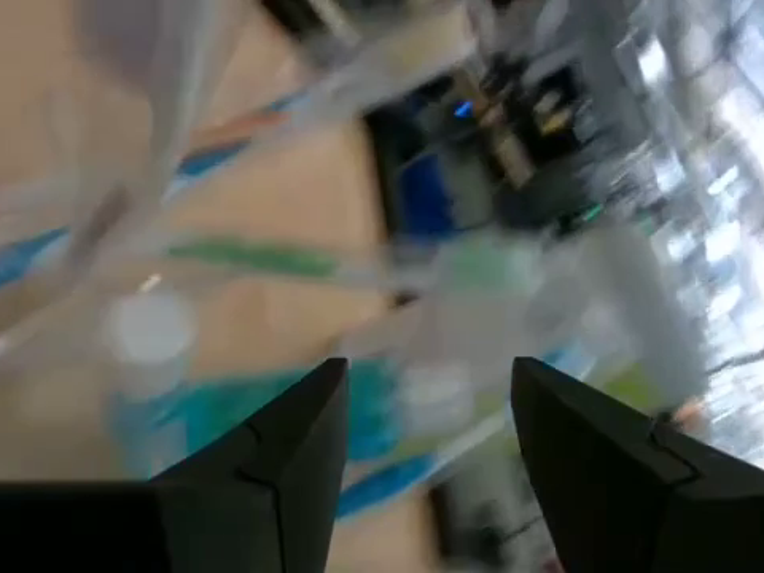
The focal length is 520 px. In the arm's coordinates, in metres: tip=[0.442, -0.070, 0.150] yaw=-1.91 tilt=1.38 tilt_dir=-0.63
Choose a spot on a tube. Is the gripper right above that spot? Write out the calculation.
Tube: at (155, 344)
Where the gripper would land: (37, 542)
Gap right in the image ~ 0.005 m
Gap up in the image ~ 0.085 m
Image right, in the arm's axes = (cos(yaw), sin(yaw)) = (cos(-1.91), sin(-1.91)) = (-0.333, -0.943)
Image up, in the arm's axes = (-sin(yaw), cos(yaw)) = (0.943, -0.333)
Move = gap right * image right + gap up * image up = 0.005 * (-0.333, -0.943) + 0.085 * (0.943, -0.333) = (0.078, -0.033) m
Target = tip + move = (0.442, -0.070) + (0.078, -0.033) = (0.520, -0.103) m
Distance to move = sqrt(0.078**2 + (-0.033)**2) = 0.085 m
Lined up (within 0.02 m)? 0.085 >= 0.02, so no
